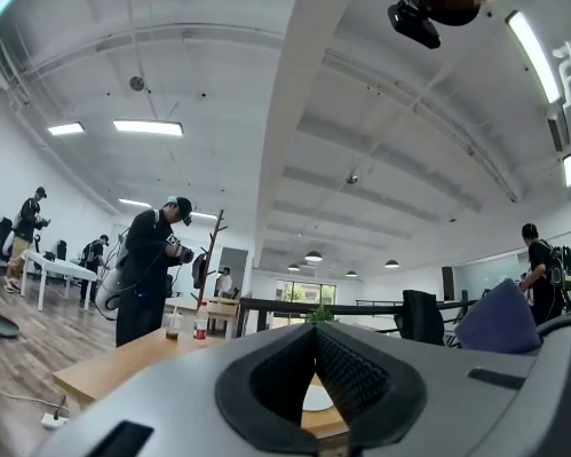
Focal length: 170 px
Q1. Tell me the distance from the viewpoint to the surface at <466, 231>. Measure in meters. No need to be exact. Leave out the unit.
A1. 4.0

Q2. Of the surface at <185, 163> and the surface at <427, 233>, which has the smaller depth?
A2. surface at <185, 163>

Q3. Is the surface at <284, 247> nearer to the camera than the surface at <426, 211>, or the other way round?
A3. surface at <426, 211>

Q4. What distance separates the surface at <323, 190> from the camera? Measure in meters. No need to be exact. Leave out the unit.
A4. 4.4

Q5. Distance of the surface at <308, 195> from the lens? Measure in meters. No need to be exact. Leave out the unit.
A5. 4.7

